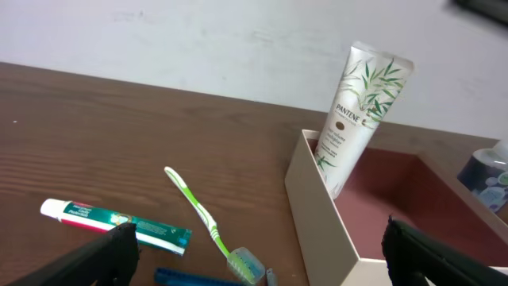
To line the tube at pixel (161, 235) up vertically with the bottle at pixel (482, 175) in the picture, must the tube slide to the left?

no

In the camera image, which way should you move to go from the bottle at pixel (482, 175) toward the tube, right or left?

left

